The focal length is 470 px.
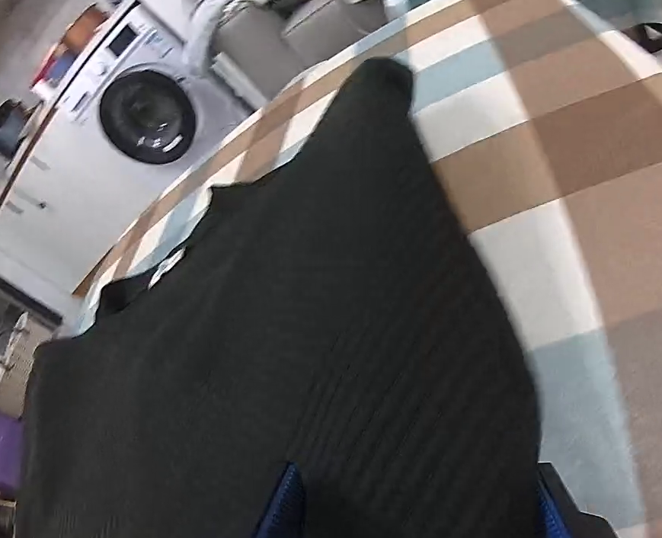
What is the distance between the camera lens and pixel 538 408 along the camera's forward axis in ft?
0.422

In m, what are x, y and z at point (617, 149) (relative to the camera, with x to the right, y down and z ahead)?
(0.126, -0.061, 0.180)

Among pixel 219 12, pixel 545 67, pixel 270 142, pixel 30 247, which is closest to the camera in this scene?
pixel 545 67

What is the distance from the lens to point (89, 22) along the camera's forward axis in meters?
1.949

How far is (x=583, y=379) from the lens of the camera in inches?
5.25

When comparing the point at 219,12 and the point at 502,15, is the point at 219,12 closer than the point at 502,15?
No

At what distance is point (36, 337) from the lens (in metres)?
1.490

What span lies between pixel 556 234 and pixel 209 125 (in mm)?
2221

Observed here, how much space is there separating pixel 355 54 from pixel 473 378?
1.485 ft

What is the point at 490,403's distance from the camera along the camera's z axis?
0.129 meters

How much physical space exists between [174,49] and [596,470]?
2.251 meters

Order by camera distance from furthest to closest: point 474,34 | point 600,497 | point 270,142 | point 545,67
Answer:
point 270,142 → point 474,34 → point 545,67 → point 600,497

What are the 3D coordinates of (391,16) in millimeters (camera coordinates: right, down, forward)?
(115, -600, 979)

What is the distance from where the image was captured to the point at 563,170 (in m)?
0.194

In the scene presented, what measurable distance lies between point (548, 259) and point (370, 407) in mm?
93

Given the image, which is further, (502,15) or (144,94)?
(144,94)

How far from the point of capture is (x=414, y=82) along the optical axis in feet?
1.118

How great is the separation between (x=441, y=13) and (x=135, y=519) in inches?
19.69

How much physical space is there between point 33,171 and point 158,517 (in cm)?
290.9

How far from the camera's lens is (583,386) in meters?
0.132

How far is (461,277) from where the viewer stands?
0.541 ft

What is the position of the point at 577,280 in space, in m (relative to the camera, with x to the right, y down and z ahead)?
(0.091, 0.002, 0.157)

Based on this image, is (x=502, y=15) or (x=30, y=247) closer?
(x=502, y=15)
